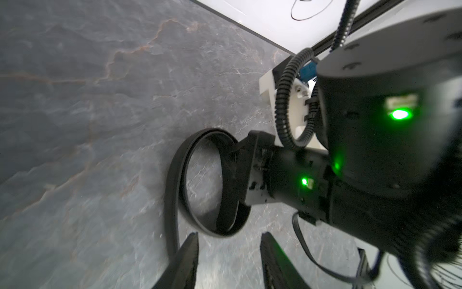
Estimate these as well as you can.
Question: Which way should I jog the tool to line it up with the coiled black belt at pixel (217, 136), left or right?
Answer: left

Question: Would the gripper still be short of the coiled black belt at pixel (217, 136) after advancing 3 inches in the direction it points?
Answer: yep

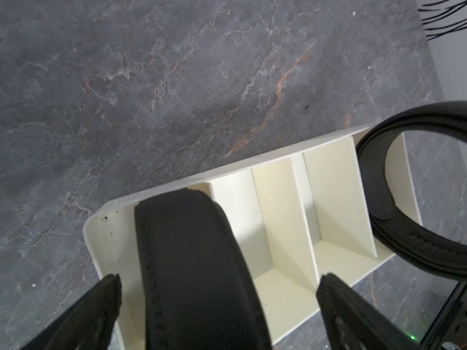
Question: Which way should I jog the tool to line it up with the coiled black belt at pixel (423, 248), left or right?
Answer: right

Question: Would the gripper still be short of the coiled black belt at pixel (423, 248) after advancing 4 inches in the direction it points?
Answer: nope

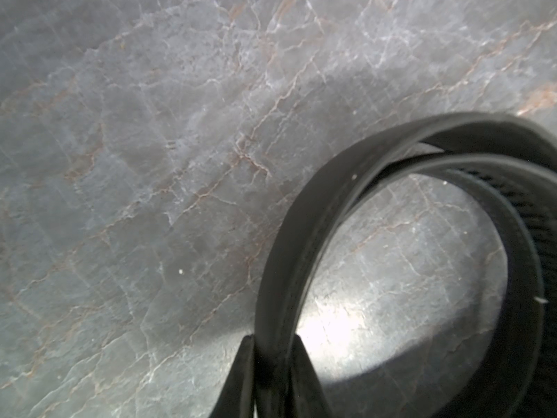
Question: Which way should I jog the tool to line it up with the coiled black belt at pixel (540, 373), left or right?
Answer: right

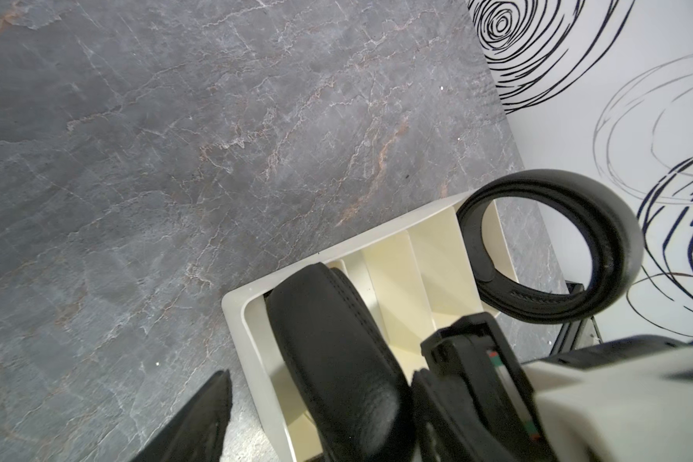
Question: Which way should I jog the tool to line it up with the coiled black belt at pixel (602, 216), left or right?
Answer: right

